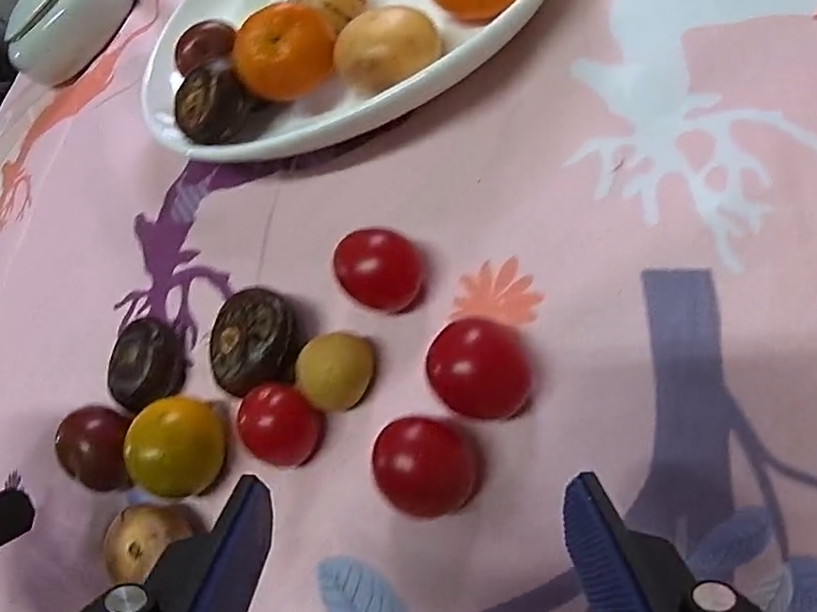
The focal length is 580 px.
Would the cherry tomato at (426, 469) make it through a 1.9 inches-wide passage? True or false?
true

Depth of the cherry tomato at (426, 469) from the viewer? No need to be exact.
roughly 6 inches

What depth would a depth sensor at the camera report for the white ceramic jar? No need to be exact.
roughly 15 inches

